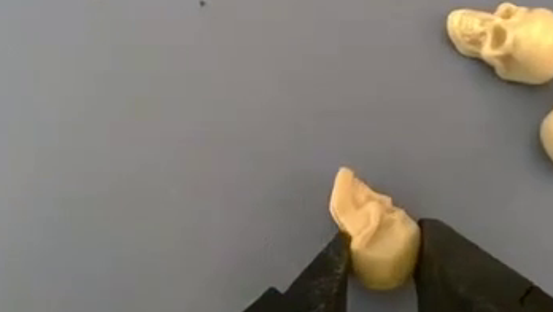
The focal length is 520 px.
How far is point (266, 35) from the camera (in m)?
0.113
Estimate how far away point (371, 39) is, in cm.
11.3
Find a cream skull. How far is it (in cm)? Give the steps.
Position in the image: (372, 225)
Opposite edges: (357, 175), (400, 286)
Apparent span = sqrt((400 - 357)**2 + (286 - 175)**2) = 119 px
True span ~ 2.3 cm
Depth = focal length * true span / apparent span = 520 * 2.3 / 119 = 10.1 cm
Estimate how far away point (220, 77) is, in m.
0.112
